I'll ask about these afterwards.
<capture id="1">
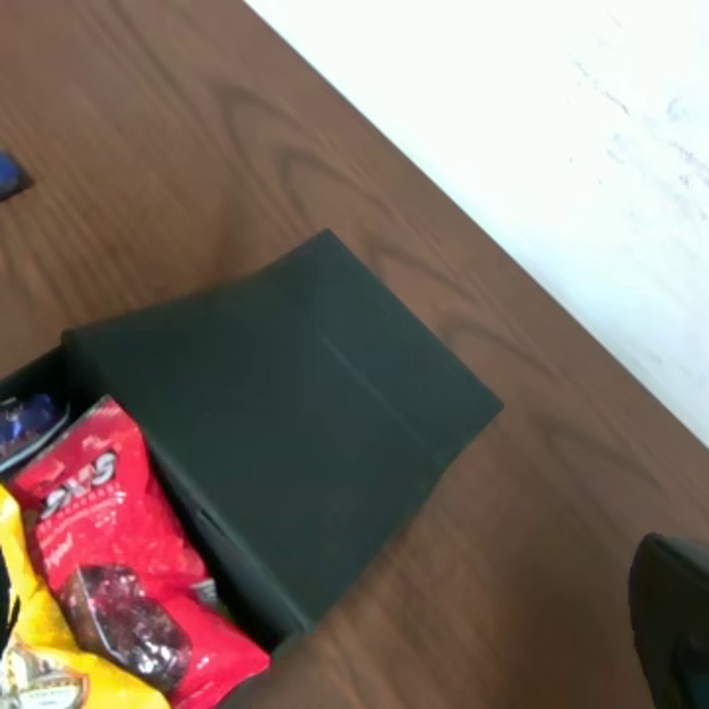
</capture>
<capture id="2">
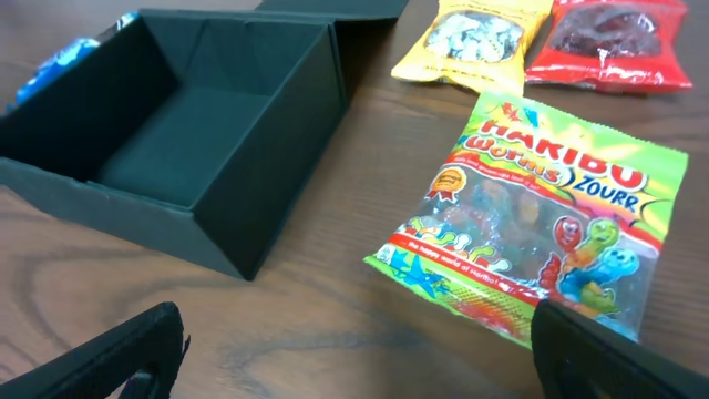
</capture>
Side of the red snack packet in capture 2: right.
